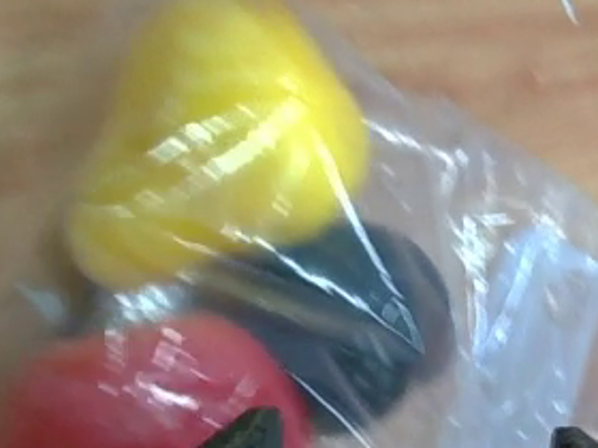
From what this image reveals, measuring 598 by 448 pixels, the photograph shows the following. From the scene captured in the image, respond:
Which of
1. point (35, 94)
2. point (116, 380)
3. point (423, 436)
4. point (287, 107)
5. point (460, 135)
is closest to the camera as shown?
point (116, 380)

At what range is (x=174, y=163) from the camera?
0.691ft

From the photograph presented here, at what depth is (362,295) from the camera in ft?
0.73

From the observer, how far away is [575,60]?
0.36m

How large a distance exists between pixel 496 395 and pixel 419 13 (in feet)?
0.49

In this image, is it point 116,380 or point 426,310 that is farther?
point 426,310

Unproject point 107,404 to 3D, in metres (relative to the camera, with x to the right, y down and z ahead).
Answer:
(-0.040, 0.039, 0.182)

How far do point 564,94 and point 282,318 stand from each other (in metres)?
0.20

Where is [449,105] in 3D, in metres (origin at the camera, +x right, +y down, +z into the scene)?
(0.059, -0.046, 0.329)

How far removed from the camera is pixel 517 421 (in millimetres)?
314

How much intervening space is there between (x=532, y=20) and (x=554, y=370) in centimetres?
14.9

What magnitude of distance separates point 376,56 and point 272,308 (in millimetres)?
137

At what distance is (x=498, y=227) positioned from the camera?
0.33 metres

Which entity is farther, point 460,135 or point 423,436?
point 460,135

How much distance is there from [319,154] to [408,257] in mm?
45

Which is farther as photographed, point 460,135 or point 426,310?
point 460,135

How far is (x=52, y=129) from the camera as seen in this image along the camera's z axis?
0.26 meters

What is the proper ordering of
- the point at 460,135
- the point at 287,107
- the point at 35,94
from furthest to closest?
the point at 460,135 → the point at 35,94 → the point at 287,107

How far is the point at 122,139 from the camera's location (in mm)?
218

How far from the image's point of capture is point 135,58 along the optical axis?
230 mm

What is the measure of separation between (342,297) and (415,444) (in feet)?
0.32

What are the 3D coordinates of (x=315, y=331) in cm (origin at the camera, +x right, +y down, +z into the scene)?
(0.4, 2.8, 21.7)

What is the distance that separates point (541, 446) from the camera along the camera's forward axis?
1.040 ft
